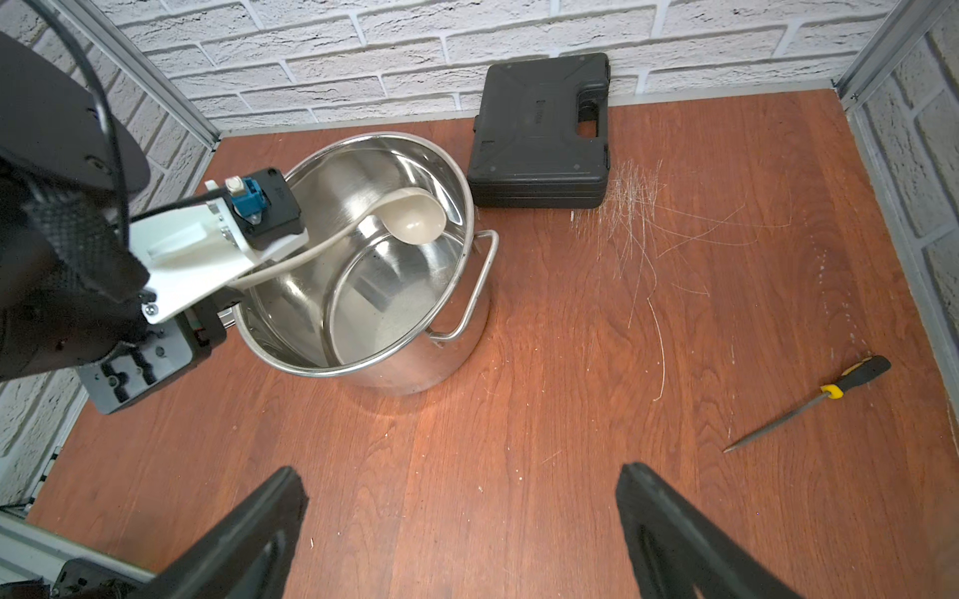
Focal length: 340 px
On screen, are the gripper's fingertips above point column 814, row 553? Yes.
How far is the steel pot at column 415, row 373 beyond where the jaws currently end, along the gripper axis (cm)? ~21.7 cm.
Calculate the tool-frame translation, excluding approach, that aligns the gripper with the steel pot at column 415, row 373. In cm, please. 5.2 cm left / 13.8 cm down.
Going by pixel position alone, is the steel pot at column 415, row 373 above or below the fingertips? Above.
